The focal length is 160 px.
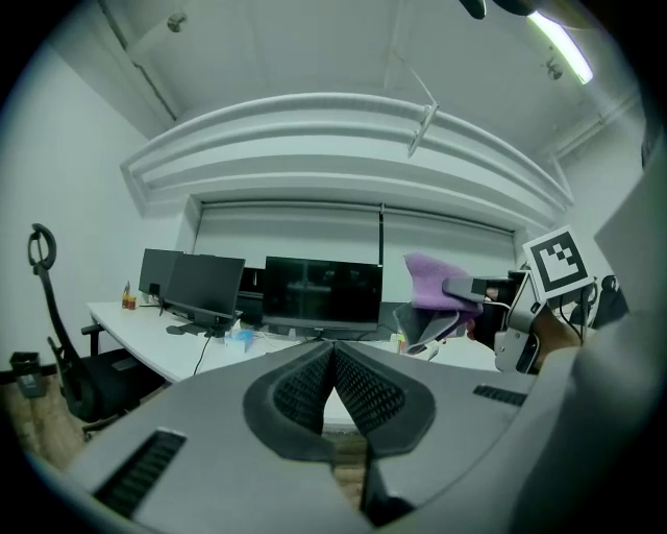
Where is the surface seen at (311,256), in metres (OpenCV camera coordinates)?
(-0.188, -0.074, 1.292)

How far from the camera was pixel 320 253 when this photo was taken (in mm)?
1294

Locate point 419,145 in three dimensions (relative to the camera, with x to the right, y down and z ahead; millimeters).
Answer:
(587, -819, 847)

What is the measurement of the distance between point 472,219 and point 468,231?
13.5cm

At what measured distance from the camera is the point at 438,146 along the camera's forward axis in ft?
2.673

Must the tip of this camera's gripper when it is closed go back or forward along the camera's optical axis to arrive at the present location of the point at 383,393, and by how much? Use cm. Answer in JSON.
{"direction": "back", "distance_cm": 5.0}

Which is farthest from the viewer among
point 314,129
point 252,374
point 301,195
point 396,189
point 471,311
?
point 301,195

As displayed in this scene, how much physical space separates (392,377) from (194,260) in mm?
1190

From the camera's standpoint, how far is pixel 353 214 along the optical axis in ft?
4.379

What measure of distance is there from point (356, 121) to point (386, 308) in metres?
1.212

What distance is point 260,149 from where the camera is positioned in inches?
41.11

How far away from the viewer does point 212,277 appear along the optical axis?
0.787 metres

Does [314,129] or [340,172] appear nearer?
[314,129]

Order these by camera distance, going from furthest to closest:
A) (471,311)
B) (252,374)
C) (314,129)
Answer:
(314,129) → (471,311) → (252,374)

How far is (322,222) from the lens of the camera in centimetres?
132.6

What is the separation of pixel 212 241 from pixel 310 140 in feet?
4.201

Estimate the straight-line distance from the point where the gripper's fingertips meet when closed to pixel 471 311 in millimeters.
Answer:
188

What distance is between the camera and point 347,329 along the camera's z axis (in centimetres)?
81.5

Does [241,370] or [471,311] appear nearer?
[241,370]

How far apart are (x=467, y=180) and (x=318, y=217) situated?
1.381m

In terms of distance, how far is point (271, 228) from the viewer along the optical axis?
1.322m

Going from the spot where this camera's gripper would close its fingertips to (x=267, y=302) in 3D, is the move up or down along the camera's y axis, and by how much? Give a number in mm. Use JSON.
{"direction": "down", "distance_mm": 155}

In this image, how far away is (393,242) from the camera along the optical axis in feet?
4.275

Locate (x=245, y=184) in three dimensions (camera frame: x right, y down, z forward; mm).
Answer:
(-747, -685, 1147)

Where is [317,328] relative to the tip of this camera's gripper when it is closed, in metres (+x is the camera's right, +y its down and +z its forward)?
(-0.096, 0.287, 0.702)

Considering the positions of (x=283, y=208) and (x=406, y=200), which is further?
(x=283, y=208)

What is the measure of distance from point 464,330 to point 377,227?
1.077 metres
